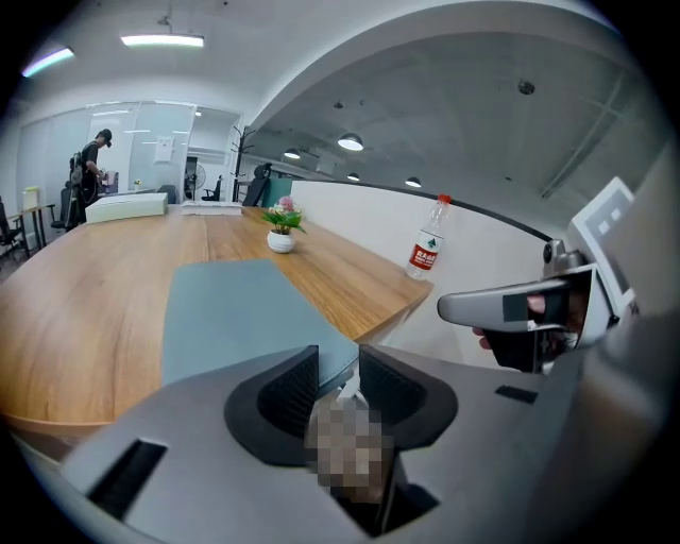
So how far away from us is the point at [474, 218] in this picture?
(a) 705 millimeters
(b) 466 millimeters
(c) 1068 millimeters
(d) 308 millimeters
d
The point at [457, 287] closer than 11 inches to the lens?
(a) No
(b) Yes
a
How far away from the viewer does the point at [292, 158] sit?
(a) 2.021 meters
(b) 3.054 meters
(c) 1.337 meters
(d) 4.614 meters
d
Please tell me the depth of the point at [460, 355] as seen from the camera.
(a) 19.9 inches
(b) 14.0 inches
b
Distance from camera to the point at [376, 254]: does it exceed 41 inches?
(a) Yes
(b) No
b
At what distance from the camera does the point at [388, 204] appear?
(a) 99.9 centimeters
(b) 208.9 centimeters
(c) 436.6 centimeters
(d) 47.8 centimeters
d
